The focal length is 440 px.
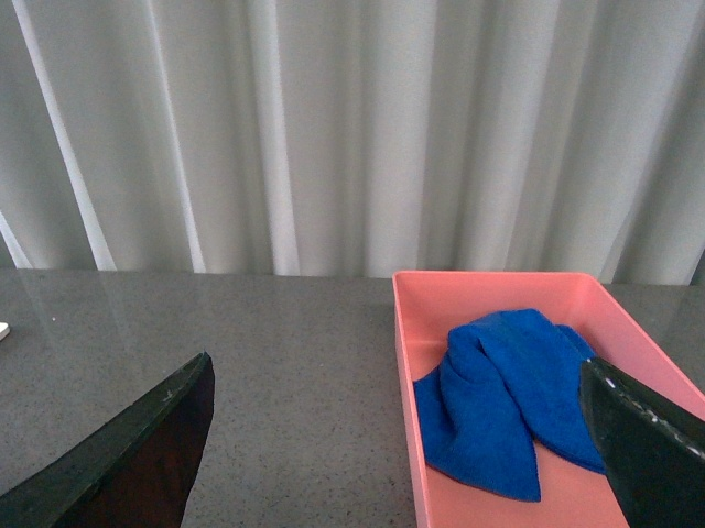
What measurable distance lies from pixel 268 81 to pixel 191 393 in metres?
0.559

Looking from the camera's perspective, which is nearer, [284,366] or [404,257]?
[284,366]

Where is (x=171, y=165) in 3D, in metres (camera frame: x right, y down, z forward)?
(-0.266, -0.152, 0.639)

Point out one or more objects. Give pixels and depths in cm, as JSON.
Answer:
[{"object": "salmon-pink bin", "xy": [404, 375], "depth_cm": 40.9}, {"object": "blue towel", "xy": [501, 389], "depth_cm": 42.4}]

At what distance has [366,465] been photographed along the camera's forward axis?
0.408 metres

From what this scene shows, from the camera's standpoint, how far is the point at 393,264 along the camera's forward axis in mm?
711

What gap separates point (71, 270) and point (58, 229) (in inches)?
2.80

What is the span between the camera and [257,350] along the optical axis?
55.4 centimetres

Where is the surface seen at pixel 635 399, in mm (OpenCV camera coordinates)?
(53, 25, 81)

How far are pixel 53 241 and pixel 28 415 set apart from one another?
0.373 m

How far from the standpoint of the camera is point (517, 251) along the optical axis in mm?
687

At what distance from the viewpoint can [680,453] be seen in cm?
7.2

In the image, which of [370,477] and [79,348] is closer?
[370,477]

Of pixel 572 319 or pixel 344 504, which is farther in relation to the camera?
pixel 572 319

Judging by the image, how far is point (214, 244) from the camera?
0.703m

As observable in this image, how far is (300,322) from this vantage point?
0.605 metres

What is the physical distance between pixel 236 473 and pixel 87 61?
1.808ft

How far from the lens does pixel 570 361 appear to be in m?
0.454
